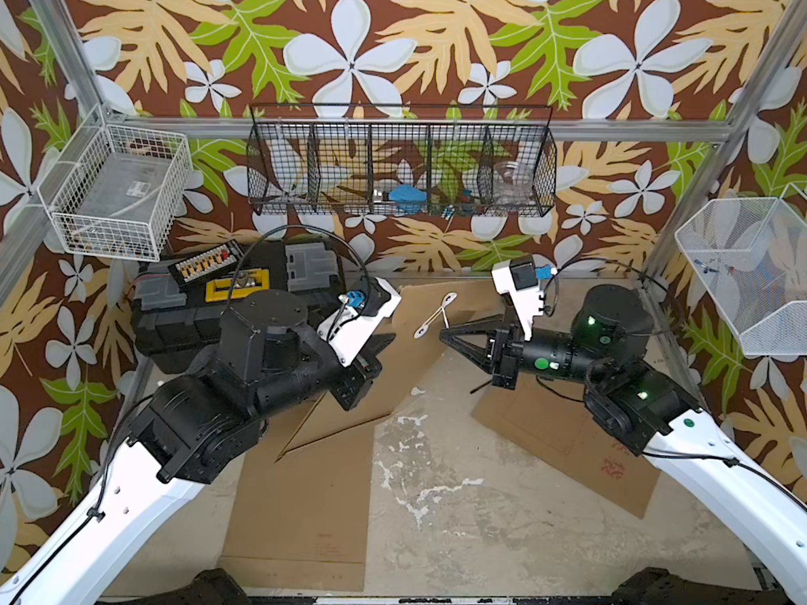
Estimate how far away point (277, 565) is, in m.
0.816
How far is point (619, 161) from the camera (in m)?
1.019
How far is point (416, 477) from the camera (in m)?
0.912
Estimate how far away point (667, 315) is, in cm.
120.9
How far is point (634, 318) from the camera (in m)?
0.505
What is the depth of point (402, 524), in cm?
86.0
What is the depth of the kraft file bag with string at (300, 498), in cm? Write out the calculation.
Physical size ≈ 24.7 cm
Edge pixels: (232, 493), (369, 504)
Size in the image = √((369 − 232)² + (504 − 493)²) = 137 px
Focal length ≈ 500 px
Depth = focal length × physical size ÷ size in the image = 500 × 24.7 ÷ 137 = 90.1 cm
